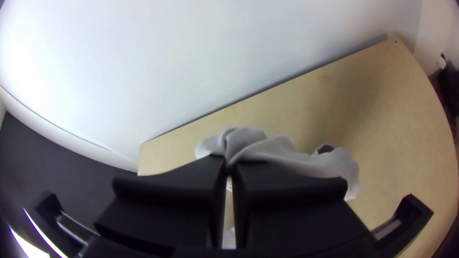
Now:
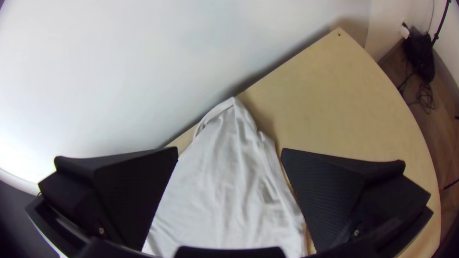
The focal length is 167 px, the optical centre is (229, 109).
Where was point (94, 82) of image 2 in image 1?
[202, 13]
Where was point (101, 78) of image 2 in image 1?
[211, 12]
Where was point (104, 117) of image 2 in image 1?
[189, 54]
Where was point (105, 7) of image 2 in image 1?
out of view
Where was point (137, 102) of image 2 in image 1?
[232, 49]
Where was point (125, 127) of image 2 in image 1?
[204, 73]
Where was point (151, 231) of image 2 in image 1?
hidden
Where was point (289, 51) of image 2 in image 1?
[358, 46]
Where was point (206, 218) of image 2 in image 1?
hidden
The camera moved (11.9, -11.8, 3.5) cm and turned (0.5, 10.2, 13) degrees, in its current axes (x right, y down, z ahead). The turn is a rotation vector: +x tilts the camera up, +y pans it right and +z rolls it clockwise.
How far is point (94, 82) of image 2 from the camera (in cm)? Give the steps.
In image 1: (202, 13)
Lens distortion: too large to triangulate
Depth ≈ 24.9 cm
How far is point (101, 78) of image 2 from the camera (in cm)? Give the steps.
In image 1: (211, 12)
Lens distortion: too large to triangulate
Depth ≈ 25.2 cm
